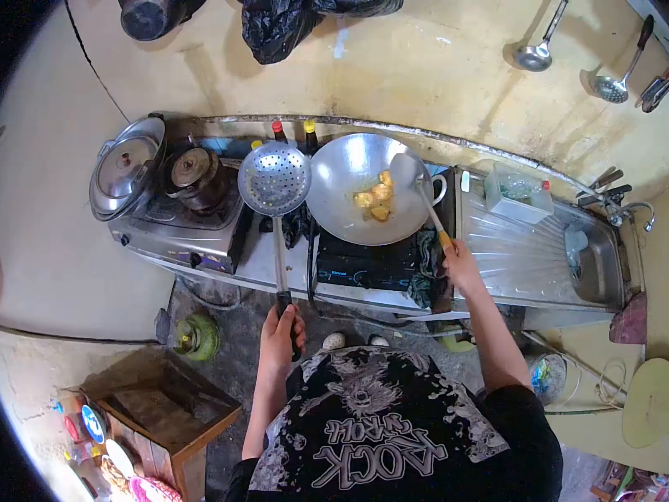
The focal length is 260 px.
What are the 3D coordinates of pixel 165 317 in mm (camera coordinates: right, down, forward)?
(-1071, 403, 1315)

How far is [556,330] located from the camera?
43.95 inches

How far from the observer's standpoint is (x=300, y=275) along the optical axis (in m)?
0.84

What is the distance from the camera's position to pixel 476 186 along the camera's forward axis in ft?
2.40

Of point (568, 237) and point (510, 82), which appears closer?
point (510, 82)

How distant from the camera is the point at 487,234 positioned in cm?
70.1

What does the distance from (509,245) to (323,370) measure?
69.2 cm

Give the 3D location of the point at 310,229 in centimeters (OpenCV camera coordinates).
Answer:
(-7.8, -6.8, 81.0)

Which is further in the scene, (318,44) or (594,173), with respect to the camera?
(594,173)

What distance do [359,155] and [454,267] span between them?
1.344 feet

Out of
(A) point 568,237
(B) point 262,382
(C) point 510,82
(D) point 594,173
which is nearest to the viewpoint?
(B) point 262,382

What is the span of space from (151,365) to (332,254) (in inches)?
49.44

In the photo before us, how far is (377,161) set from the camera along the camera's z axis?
714 millimetres

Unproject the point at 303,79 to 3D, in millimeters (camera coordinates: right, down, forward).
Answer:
(-99, -460, 583)

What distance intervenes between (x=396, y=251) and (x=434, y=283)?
156mm

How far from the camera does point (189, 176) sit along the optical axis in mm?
628

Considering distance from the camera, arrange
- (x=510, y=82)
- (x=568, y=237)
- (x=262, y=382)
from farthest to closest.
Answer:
(x=568, y=237)
(x=510, y=82)
(x=262, y=382)

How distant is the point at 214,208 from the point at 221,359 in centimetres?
90.8

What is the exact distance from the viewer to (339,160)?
0.67 metres

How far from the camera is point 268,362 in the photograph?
1.172ft

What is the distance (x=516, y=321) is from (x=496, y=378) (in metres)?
1.45

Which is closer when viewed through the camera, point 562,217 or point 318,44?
point 318,44

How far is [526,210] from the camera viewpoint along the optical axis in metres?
0.69
